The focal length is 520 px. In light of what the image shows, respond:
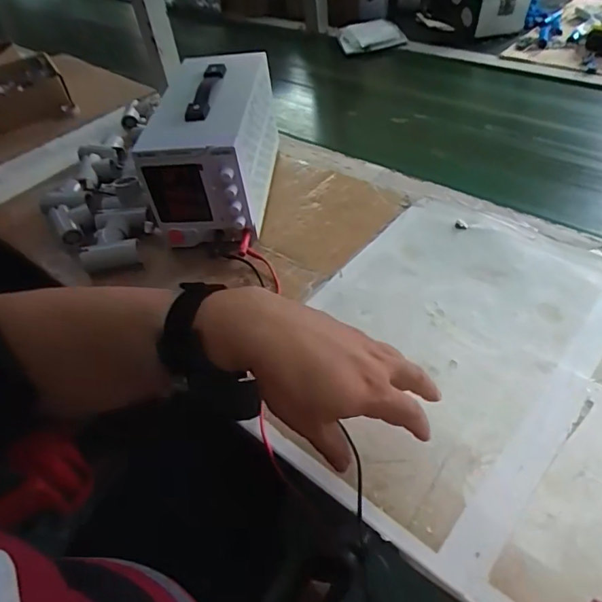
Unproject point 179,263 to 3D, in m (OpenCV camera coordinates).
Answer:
(-0.160, -0.050, 0.680)

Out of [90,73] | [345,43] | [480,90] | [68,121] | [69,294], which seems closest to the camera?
[69,294]

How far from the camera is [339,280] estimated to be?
0.634 metres

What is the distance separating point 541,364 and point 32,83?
1.134m

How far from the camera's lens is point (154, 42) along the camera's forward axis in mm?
939

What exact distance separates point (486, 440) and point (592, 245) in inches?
12.09

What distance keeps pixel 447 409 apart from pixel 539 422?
80 mm

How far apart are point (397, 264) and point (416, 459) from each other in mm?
257

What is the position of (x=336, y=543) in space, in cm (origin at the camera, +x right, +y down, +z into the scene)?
(7.4, 50.2, 106.9)

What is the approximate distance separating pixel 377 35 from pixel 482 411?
98.9 centimetres

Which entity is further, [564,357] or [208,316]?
[564,357]

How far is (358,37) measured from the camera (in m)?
1.143

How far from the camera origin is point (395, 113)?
0.938 meters

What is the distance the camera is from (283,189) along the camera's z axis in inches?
30.46

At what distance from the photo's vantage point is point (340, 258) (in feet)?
2.161

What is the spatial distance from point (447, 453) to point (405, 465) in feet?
0.126

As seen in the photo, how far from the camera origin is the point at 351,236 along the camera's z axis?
0.681m

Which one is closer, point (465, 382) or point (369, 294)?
point (465, 382)

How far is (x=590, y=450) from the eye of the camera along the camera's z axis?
17.40 inches

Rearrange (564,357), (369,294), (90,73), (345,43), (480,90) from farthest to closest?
(90,73) → (345,43) → (480,90) → (369,294) → (564,357)

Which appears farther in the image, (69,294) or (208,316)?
(69,294)

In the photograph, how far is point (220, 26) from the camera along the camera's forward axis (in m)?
1.371

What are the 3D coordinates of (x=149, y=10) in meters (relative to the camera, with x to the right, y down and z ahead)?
(-0.258, -0.494, 0.880)
